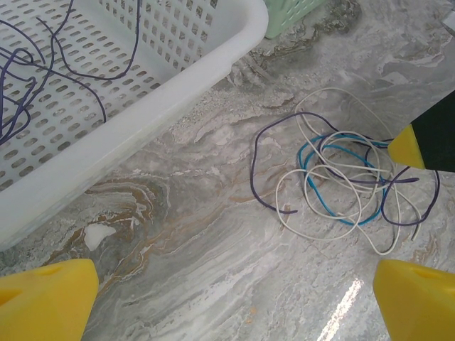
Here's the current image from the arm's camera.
To get to the white basket at (210, 33) in this view, which way must the teal basket at (285, 12) slide, left or right? left
Should the gripper move down or up in the image if it needs to back off from the teal basket at (285, 12)? down
Is advancing the gripper 20 centimetres enough to take its fingertips past the teal basket at (285, 12)? no
